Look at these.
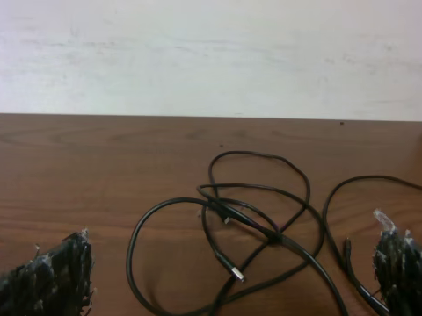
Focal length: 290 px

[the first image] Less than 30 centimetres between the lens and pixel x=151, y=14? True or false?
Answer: False
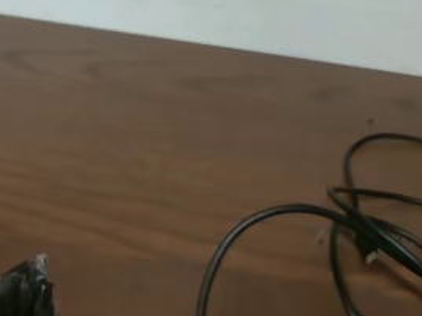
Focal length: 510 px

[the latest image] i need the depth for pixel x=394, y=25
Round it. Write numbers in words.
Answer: Fifty-five centimetres
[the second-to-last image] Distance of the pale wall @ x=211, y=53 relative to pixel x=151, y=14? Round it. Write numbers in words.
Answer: Thirteen centimetres
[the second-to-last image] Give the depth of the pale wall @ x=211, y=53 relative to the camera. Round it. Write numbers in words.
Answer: Fifty-four centimetres
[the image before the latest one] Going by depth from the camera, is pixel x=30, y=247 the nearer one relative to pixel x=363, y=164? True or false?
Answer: True
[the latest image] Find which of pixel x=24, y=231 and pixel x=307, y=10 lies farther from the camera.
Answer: Pixel x=307, y=10
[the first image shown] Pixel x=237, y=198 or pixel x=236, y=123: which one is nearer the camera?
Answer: Pixel x=237, y=198
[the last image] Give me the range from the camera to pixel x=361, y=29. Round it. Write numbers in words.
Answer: Fifty-six centimetres
